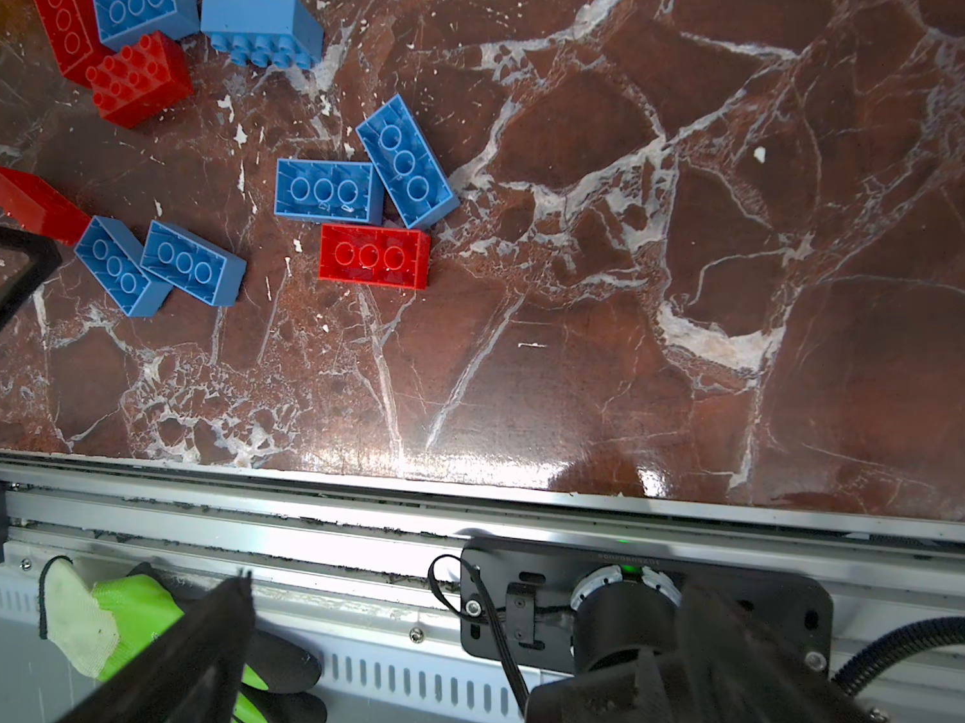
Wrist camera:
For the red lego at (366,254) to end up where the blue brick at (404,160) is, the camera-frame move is 1.0 inches right, 1.9 inches up and 0.3 inches back.
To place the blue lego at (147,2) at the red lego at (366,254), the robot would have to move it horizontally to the right in the image.
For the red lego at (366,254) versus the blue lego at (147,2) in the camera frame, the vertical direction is down.
